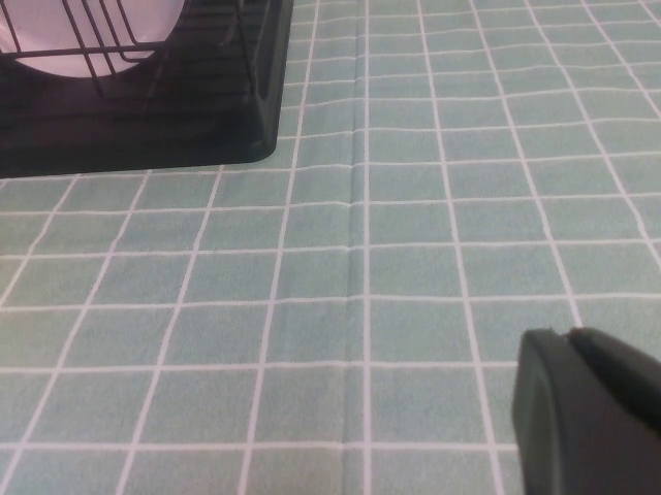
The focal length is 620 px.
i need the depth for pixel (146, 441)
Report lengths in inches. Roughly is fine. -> 10 in
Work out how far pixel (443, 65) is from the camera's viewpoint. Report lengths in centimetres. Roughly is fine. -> 48 cm
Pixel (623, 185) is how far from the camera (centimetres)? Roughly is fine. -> 35 cm
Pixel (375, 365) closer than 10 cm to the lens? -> nope
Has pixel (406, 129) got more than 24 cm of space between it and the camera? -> yep
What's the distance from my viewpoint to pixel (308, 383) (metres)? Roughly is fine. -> 0.27 m
